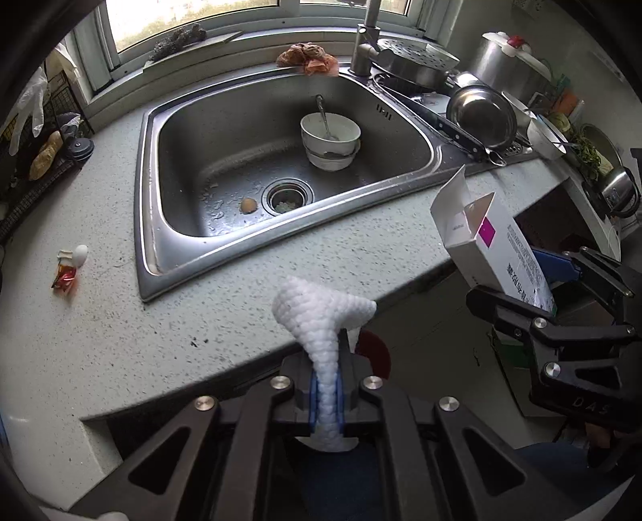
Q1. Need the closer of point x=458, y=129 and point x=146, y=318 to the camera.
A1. point x=146, y=318

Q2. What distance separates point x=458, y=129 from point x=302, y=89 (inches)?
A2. 12.7

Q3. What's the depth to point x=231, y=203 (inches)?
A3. 17.5

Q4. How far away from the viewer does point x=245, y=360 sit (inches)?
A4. 6.7

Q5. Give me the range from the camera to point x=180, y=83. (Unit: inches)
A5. 13.1

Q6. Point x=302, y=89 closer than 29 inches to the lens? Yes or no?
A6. Yes.

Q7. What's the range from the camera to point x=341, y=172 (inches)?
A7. 19.5

